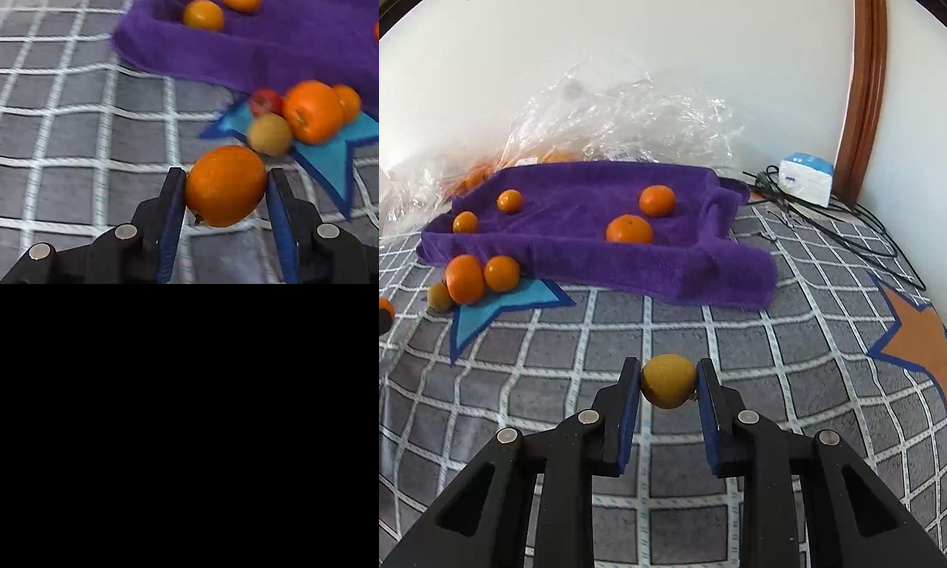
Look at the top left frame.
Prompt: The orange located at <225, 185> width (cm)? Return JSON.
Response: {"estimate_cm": 3.3}

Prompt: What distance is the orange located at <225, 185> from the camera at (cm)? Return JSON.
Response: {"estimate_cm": 10.0}

